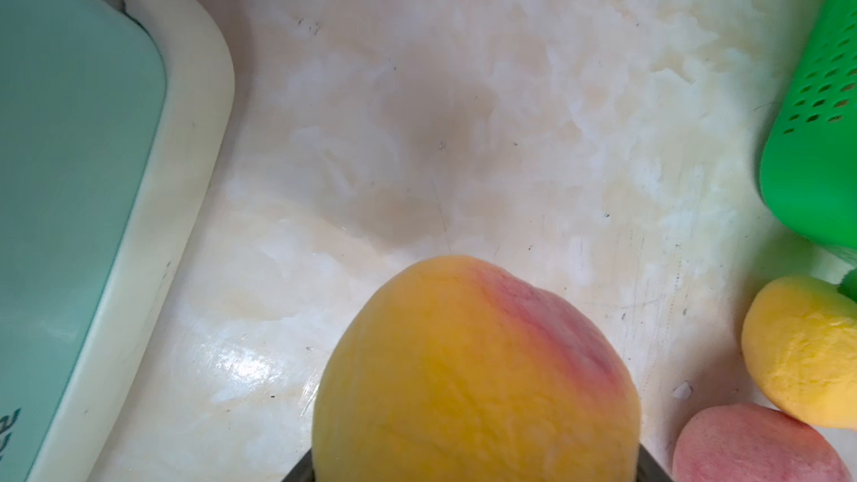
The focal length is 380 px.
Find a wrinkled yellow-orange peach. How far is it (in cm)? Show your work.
Position in the image: (847, 365)
Endpoints: (827, 427), (856, 303)
Size in pixels = sqrt((856 - 827)^2 + (427 - 303)^2) = 127 px
Physical size ≈ 5.8 cm
Distance = focal length * physical size / size in pixels = 380 * 5.8 / 127 = 17.4 cm
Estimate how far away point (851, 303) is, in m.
0.18
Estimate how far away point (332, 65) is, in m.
0.16
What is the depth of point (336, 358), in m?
0.08
